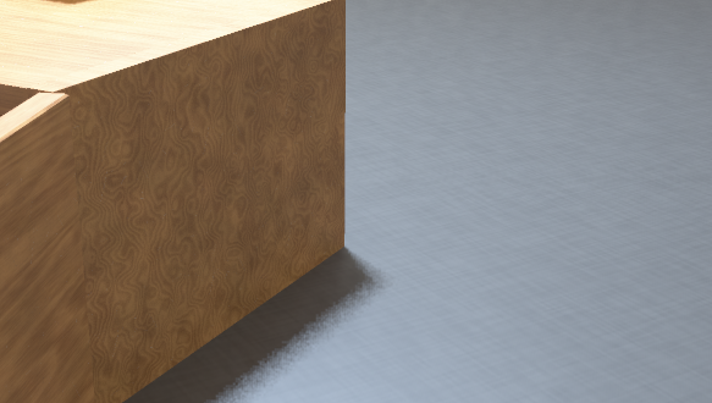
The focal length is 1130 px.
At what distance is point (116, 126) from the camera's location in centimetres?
52.7

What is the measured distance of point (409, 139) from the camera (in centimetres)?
98.4

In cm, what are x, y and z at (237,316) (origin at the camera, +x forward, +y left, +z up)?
(65.4, 6.9, -6.7)

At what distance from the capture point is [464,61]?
4.114 feet

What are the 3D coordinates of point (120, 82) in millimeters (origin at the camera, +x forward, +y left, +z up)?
(524, 110, 55)

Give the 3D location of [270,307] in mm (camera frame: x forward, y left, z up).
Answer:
(673, 51, -63)

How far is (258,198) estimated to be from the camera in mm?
651

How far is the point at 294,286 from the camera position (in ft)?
2.298

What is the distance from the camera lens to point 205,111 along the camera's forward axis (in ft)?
1.933

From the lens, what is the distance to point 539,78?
3.889 ft

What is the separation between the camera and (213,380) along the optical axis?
1.938 ft

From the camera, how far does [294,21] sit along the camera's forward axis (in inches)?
25.70
